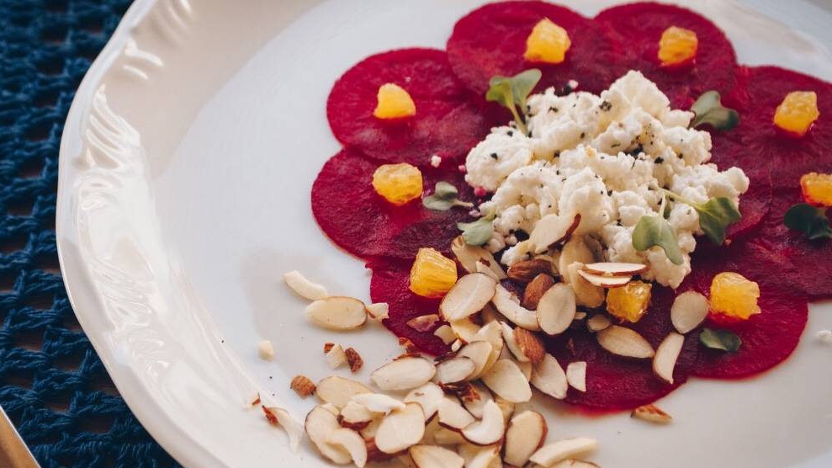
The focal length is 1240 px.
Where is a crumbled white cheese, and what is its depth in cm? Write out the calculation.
Location: (601, 172)
Edge pixels: (466, 166), (748, 179)
Size in the image = √((748 - 466)² + (179 - 166)²) = 282 px
Real size ≈ 7.6 cm
Depth = focal length · real size / size in the image = 1240 · 7.6 / 282 = 33.4 cm
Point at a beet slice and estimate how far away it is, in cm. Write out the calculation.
Location: (417, 130)
Edge pixels: (327, 97), (483, 119)
Size in the image = √((483 - 327)² + (119 - 97)²) = 158 px
Real size ≈ 4.8 cm
Depth = focal length · real size / size in the image = 1240 · 4.8 / 158 = 37.7 cm
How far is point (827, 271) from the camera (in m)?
0.328
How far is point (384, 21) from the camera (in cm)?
39.9
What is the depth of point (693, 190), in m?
0.331
